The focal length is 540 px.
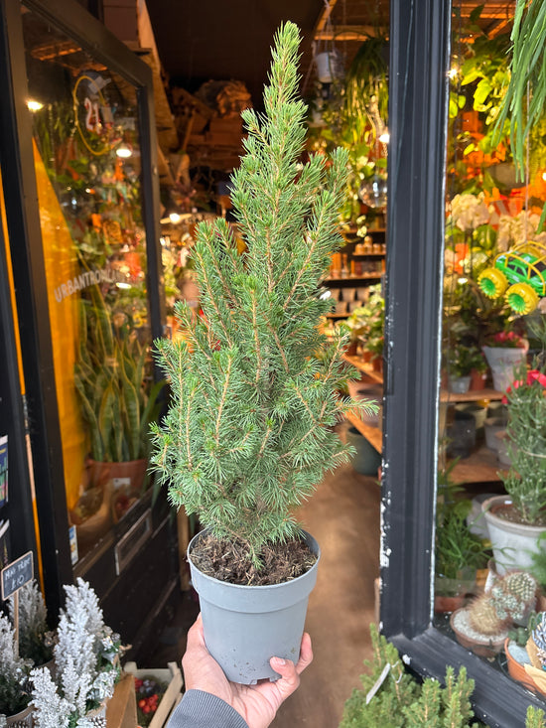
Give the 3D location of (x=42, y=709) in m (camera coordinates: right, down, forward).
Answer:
(-0.48, 0.72, 1.14)

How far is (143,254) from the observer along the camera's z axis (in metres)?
2.57

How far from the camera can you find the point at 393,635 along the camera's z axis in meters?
1.57

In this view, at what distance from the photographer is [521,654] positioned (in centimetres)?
141

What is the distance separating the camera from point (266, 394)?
31.0 inches

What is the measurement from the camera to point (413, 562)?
5.03 feet

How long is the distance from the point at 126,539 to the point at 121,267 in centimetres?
113

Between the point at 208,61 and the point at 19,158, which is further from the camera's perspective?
the point at 208,61

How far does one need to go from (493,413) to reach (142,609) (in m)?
1.57

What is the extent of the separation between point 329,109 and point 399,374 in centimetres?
263

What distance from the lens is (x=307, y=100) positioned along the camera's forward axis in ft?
12.7

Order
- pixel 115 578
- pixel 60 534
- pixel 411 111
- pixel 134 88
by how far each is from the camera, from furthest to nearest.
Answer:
pixel 134 88, pixel 115 578, pixel 60 534, pixel 411 111

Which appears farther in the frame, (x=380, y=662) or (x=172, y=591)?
(x=172, y=591)

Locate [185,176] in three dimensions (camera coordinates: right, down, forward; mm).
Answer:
(-775, -1654, 4793)

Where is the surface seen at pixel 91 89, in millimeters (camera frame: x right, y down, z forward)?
(-688, -1041, 2064)

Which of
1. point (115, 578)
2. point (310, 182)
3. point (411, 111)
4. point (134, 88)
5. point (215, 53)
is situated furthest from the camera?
point (215, 53)

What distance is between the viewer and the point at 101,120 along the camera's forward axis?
2195mm

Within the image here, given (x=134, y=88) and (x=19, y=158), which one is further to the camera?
(x=134, y=88)

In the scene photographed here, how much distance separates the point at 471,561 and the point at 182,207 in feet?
12.3

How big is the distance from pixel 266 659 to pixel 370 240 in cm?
567

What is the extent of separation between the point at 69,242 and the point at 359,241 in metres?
4.79

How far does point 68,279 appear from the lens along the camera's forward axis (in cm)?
190

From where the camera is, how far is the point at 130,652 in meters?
2.07
